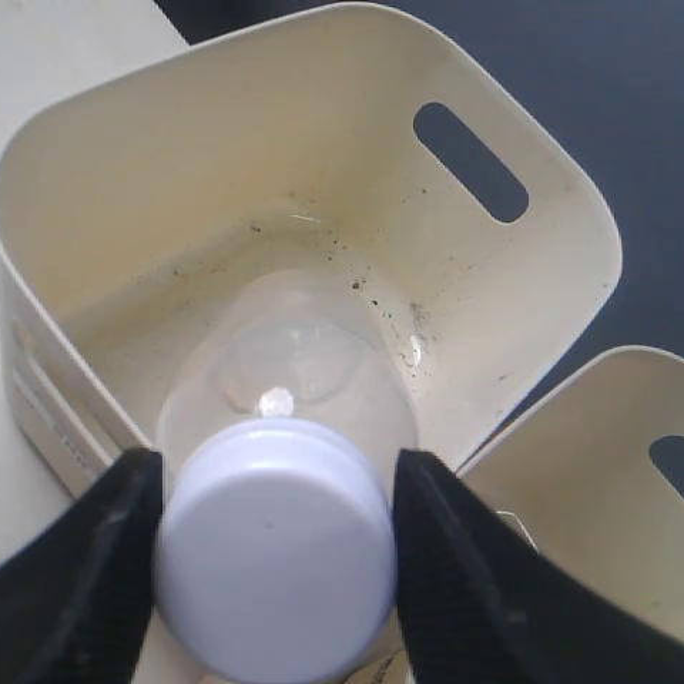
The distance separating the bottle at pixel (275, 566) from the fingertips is 2.1 centimeters.
